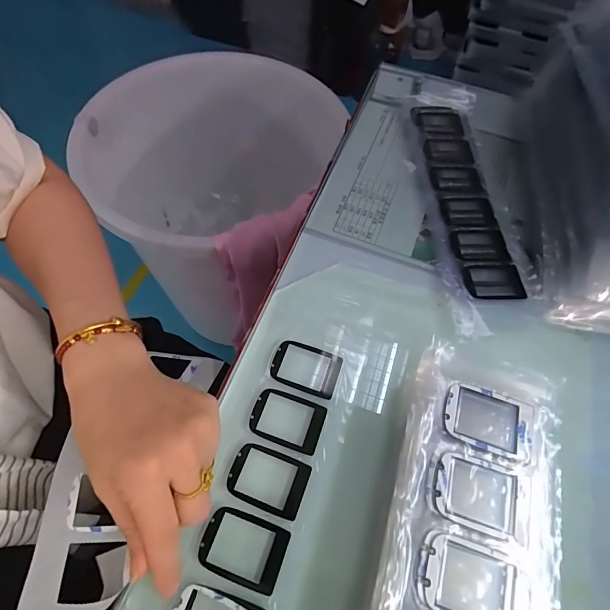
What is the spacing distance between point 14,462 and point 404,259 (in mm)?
339

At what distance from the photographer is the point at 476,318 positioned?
0.33 meters

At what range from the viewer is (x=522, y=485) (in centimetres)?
21.4

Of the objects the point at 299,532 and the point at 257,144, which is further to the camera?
the point at 257,144

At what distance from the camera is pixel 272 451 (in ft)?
0.88

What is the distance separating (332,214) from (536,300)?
0.20 metres

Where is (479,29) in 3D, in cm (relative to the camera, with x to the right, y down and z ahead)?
(87.4, -137.6, 192.1)

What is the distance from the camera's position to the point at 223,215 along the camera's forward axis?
112.1 centimetres

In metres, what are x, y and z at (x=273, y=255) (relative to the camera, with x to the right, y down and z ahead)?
(-0.049, -0.076, 0.590)

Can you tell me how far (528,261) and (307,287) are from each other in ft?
0.69

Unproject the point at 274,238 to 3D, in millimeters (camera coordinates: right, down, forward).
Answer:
(-46, -100, 583)

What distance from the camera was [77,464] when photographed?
0.817 feet

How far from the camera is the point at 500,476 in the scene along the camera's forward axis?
21.6 cm

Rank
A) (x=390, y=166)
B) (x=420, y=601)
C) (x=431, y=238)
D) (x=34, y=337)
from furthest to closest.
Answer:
(x=390, y=166), (x=431, y=238), (x=34, y=337), (x=420, y=601)

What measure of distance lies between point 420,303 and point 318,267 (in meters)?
0.10

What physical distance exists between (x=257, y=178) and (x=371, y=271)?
30.88 inches

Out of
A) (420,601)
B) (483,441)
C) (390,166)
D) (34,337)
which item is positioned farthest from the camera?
(390,166)

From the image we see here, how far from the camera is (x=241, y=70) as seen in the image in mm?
830

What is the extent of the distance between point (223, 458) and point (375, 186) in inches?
11.54

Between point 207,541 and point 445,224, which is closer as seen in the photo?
point 207,541

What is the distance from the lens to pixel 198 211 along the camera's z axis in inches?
42.35

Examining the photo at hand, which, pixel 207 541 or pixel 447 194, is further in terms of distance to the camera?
pixel 447 194

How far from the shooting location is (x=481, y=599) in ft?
0.62
